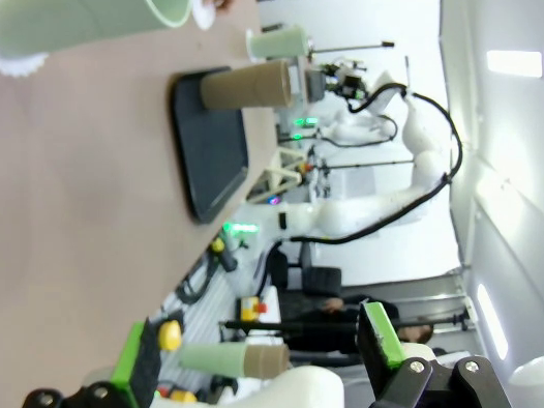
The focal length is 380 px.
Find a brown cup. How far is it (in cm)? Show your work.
Pixel: (262, 85)
Edges: (245, 69), (246, 107)
Size in pixels = sqrt((246 - 245)^2 + (107 - 69)^2) = 38 px
True size: about 6.1 cm
Depth = focal length * true size / size in pixels = 380 * 6.1 / 38 = 61.0 cm
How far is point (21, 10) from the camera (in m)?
0.244
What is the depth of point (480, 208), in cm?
326.8
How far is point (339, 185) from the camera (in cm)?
355.3
